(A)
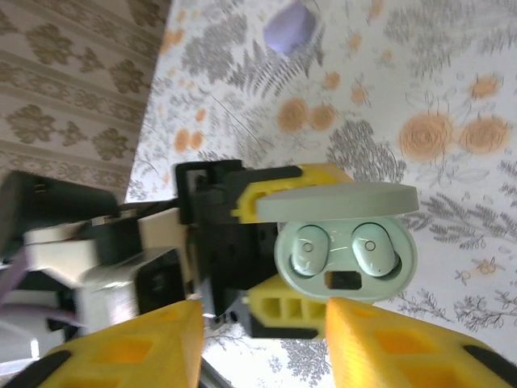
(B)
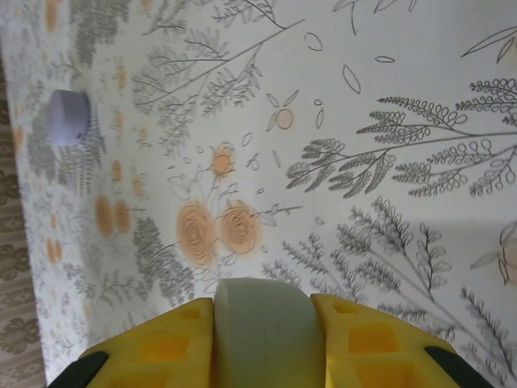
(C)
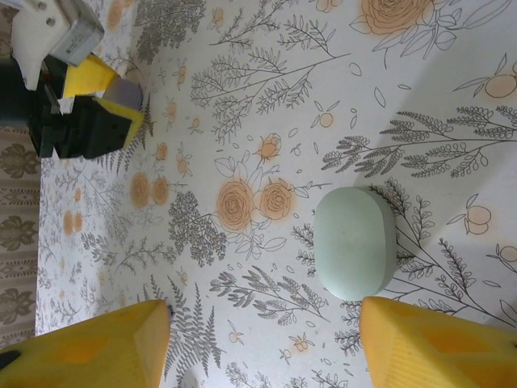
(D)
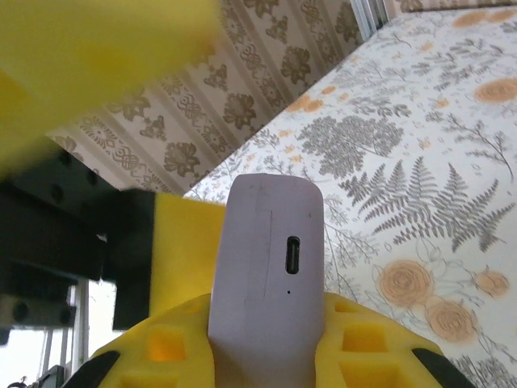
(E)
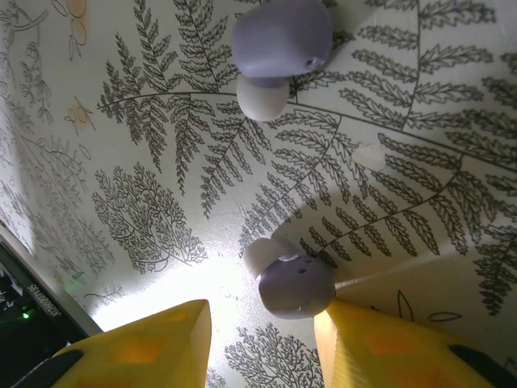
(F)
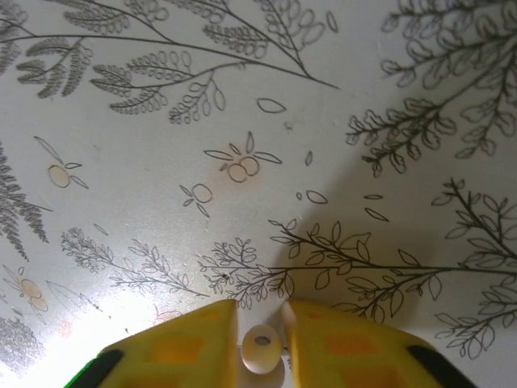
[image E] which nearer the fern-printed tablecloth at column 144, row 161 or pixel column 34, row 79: The fern-printed tablecloth at column 144, row 161
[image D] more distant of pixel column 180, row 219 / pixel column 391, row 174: Pixel column 391, row 174
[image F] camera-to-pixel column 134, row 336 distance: 6.9 centimeters
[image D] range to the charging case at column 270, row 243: 7.7 centimeters
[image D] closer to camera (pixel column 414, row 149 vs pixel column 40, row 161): Pixel column 40, row 161
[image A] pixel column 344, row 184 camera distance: 11.5 centimeters
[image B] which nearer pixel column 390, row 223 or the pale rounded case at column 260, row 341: The pale rounded case at column 260, row 341
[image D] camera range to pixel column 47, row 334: 46.0 centimeters
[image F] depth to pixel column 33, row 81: 8.9 centimeters
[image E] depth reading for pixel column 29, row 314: 25.6 centimeters
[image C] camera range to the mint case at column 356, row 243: 15.9 centimeters
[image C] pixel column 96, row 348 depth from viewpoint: 7.1 centimeters
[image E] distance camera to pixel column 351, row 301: 8.5 centimeters
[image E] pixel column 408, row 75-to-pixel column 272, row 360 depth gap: 5.4 centimeters
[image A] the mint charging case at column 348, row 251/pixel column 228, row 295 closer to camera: The mint charging case at column 348, row 251
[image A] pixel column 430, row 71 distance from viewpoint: 26.7 centimeters
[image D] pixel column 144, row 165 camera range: 56.3 centimeters
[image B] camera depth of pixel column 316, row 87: 13.2 centimeters
